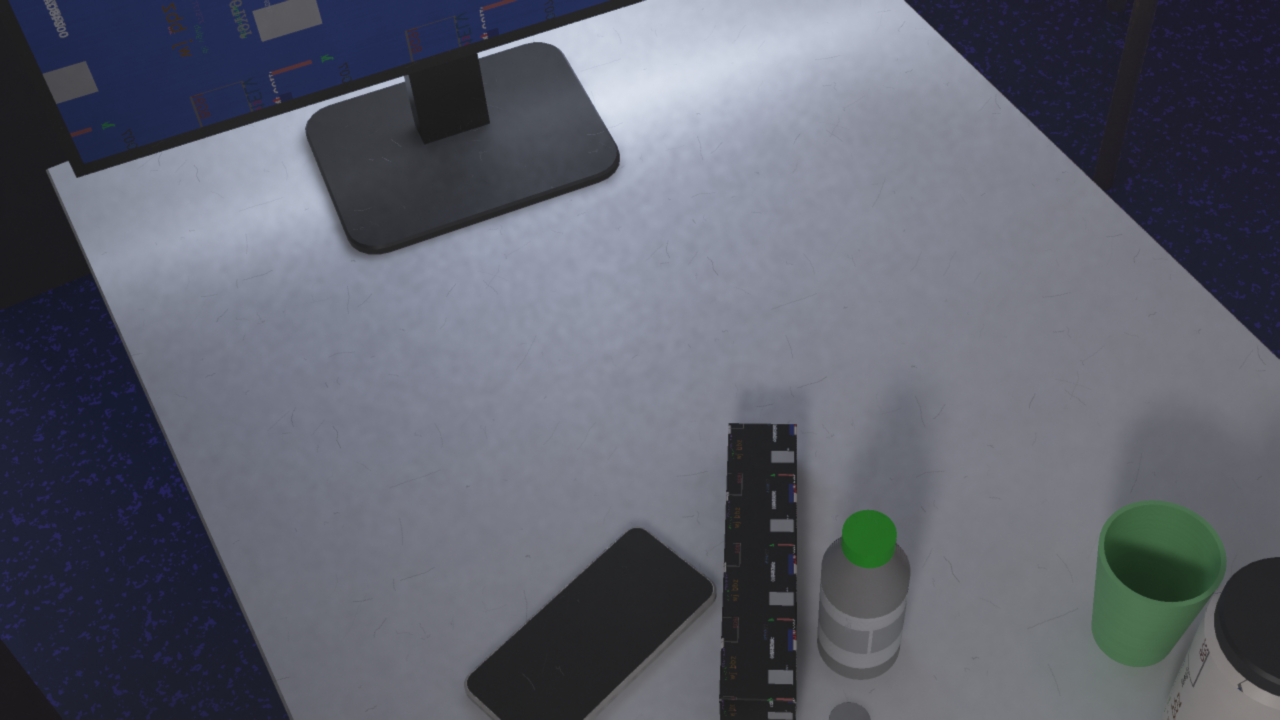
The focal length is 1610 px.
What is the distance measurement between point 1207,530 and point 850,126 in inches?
18.61

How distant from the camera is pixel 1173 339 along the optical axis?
111.2cm

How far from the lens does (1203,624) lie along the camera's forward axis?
2.784 feet

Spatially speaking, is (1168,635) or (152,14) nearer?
(1168,635)

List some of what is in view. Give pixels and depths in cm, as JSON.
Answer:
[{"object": "phone", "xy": [593, 634], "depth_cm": 98.8}, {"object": "monitor", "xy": [321, 51], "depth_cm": 114.6}]

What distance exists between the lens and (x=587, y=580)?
101.1cm

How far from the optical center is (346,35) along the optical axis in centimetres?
114.4

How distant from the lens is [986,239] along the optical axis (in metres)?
1.18

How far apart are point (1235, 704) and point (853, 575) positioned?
20.8cm

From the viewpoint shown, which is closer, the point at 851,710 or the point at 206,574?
the point at 851,710

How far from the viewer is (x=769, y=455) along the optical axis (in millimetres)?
1024

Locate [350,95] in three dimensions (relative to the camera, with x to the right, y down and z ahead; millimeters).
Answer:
(-237, -217, 1317)

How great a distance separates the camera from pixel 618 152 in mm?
1245

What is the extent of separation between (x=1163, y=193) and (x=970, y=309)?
1.19 m

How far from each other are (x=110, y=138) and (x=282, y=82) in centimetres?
12.6

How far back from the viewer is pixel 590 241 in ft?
3.94

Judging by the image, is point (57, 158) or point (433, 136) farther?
point (57, 158)

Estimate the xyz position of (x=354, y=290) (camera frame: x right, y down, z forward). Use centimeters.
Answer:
(-21.0, -5.1, 118.4)
